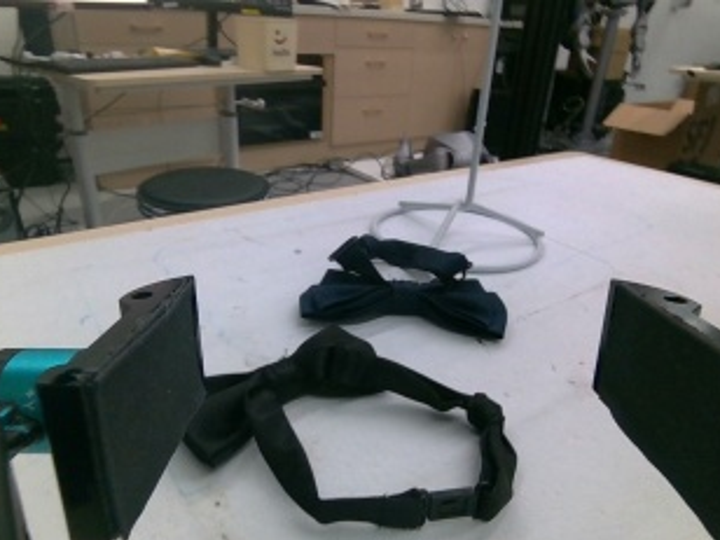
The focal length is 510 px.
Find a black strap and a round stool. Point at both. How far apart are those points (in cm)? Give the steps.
Black strap: pixel (335, 368), depth ≈ 22.6 cm
Round stool: pixel (188, 190), depth ≈ 118.0 cm
Offset across the image ≈ 44.4 cm
Depth offset = 118.0 − 22.6 = 95.4 cm
Total distance = √(offset across the image² + depth offset²) = √(44.4² + 95.4²) = 105.2 cm
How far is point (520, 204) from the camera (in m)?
0.495
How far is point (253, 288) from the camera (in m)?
0.321
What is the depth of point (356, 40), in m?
2.791
